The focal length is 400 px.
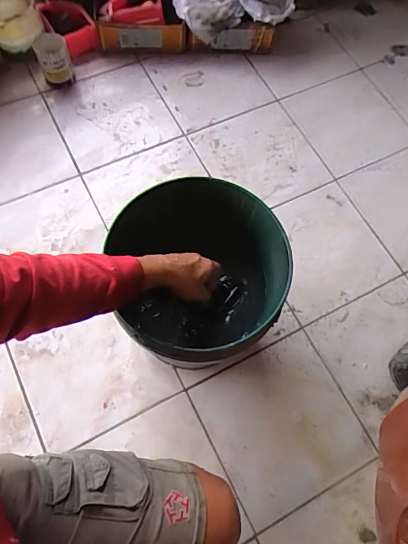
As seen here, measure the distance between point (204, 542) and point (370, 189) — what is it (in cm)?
89.3

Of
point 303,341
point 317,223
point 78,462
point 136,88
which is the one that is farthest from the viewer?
point 136,88

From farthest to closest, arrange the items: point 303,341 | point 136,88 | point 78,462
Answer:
point 136,88
point 303,341
point 78,462

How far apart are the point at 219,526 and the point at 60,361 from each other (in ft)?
1.552

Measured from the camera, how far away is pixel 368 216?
1023 millimetres

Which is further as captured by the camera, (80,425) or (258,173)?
(258,173)

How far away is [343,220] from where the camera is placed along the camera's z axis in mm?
1025

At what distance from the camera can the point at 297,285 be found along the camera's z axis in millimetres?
947

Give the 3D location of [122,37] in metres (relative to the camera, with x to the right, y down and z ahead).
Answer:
(-0.221, -0.632, 1.086)

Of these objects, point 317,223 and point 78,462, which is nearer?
point 78,462

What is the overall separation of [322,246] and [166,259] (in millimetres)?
521

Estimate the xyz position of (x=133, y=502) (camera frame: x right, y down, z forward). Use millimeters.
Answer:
(-93, 300, 524)

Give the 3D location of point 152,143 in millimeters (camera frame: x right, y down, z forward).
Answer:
(-138, -342, 1073)

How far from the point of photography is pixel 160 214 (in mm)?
731

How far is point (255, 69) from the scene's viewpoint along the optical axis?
1.166 m

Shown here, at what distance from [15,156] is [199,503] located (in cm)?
94.2

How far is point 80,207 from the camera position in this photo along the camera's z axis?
997mm

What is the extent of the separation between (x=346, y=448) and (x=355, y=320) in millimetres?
276

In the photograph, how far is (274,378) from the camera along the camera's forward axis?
860 millimetres

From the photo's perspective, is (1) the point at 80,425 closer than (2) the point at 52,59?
Yes

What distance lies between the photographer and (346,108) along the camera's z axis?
44.90 inches

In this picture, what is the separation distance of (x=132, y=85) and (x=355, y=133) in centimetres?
64.2

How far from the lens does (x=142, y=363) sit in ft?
2.844
